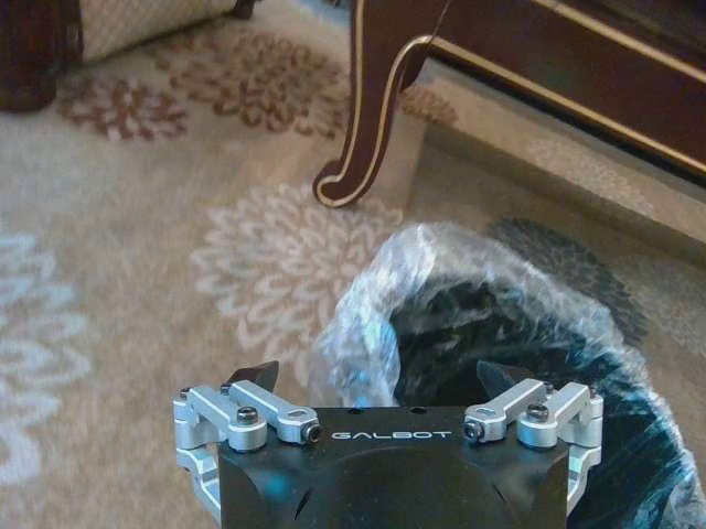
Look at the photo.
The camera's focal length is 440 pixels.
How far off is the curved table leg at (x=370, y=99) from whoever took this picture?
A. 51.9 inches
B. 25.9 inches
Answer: B
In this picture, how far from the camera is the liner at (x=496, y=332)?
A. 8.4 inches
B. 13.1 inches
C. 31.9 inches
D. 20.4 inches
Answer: B
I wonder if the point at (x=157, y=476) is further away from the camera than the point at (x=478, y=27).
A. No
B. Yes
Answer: A
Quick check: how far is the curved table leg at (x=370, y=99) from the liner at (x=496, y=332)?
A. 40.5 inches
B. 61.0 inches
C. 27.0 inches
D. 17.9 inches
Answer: D
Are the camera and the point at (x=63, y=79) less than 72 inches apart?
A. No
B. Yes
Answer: B
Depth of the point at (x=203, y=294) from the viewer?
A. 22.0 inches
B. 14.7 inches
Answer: A
